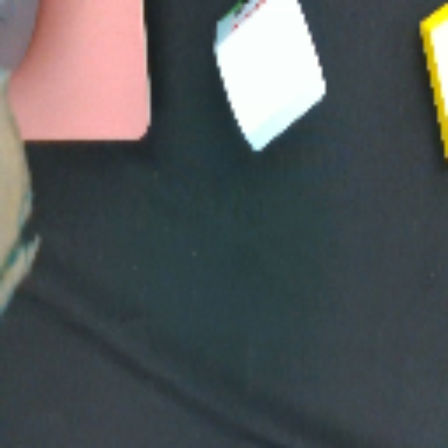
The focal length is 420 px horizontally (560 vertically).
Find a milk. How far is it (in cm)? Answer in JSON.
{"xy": [271, 71], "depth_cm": 25.3}
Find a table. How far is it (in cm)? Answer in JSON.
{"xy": [229, 299], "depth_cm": 37.1}
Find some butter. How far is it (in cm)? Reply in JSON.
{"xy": [435, 61], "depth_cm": 30.4}
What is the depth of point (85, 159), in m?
0.33
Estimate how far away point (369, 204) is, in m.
0.35
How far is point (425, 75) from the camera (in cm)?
31.6
